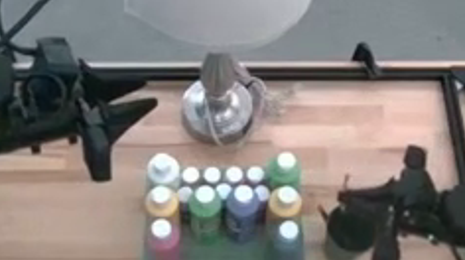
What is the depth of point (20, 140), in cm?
65.4
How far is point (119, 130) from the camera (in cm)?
69.0
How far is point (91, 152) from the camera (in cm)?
61.7
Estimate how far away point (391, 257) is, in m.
0.803
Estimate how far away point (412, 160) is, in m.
0.866
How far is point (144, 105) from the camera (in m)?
0.692
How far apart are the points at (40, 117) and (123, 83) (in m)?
0.111
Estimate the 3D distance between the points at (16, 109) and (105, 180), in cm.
11.7
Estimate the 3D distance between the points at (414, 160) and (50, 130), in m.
0.498
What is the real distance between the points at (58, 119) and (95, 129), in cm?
5.5
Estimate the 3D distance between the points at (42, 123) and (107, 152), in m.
0.085
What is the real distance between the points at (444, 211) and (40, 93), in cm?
52.9
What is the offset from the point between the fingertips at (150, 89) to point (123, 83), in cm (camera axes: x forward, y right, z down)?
0.3, -3.2, -0.7
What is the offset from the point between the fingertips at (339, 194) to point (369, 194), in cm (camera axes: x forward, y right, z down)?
-2.5, 3.6, -0.1
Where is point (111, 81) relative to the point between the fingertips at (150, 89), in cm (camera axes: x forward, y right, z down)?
-0.4, -4.4, -0.8
